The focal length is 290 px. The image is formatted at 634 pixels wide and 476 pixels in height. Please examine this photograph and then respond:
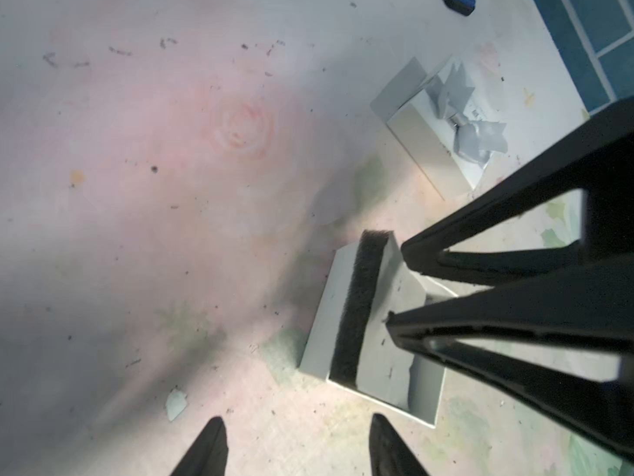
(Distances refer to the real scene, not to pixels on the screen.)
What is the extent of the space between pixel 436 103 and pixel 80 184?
0.22 metres

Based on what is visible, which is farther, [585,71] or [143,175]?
[585,71]

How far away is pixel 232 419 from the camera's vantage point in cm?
13.2

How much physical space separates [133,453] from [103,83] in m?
0.15

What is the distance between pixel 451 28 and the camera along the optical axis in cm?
28.7

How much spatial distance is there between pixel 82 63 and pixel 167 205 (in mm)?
72

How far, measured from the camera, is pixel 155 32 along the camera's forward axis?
15.2cm

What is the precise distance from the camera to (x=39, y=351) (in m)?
0.10

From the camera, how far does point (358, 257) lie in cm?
14.0

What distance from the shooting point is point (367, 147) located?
20.8cm

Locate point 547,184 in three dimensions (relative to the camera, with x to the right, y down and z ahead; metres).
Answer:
(0.074, -0.016, 0.101)

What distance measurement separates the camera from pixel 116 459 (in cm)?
10.9

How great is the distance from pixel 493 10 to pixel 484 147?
0.20 meters

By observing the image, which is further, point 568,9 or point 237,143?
point 568,9

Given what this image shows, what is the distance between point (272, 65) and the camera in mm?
183

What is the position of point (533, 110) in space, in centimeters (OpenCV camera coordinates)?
(22.9, -12.5, 33.5)

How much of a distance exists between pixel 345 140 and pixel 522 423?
0.24 m

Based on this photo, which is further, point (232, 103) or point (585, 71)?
point (585, 71)

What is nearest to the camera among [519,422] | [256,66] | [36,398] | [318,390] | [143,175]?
[36,398]

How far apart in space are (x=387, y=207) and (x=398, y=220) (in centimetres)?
1.2

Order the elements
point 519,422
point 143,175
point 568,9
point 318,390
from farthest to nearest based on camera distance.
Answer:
1. point 568,9
2. point 519,422
3. point 318,390
4. point 143,175

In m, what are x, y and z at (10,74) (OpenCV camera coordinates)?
(-0.130, -0.065, 0.119)

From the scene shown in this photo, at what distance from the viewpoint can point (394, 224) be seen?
20.7cm
